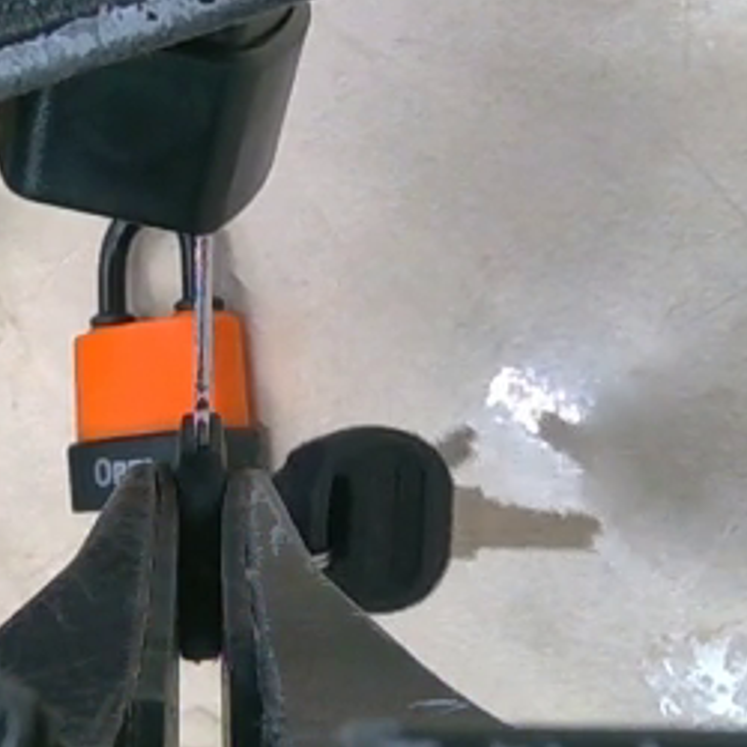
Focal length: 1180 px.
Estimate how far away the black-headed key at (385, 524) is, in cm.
17.5
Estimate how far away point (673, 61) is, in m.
0.205
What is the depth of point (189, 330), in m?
0.252
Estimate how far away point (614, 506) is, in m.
0.214
